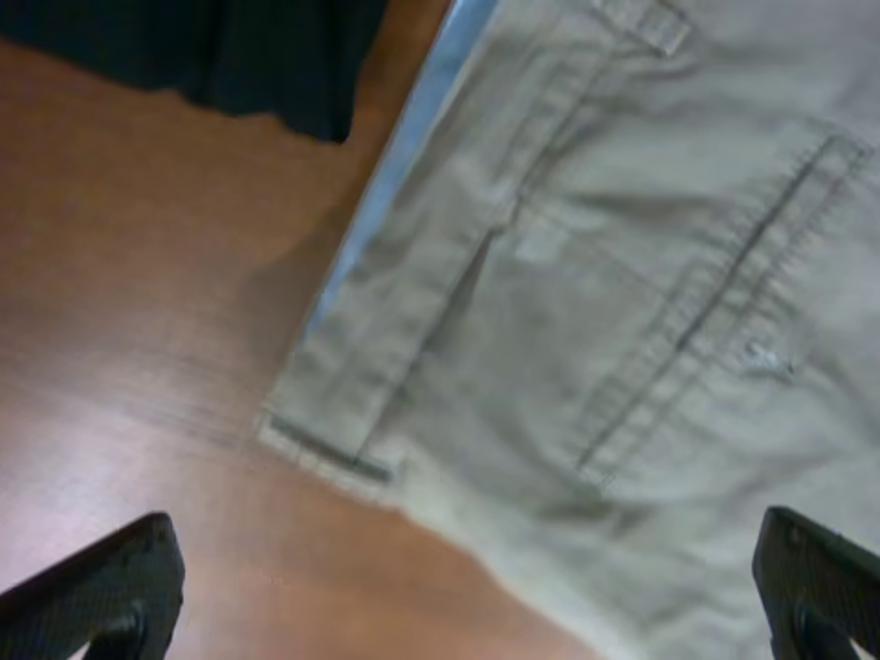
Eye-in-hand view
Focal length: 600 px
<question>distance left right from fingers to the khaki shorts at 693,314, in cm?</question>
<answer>right: 8.1 cm</answer>
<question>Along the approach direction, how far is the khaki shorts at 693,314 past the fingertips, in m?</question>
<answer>0.127 m</answer>
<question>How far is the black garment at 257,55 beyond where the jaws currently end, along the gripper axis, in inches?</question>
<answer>5.8 in</answer>
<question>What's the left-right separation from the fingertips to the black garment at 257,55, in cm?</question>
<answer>left: 7.1 cm</answer>
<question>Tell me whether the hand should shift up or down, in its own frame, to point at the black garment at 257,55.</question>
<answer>up</answer>
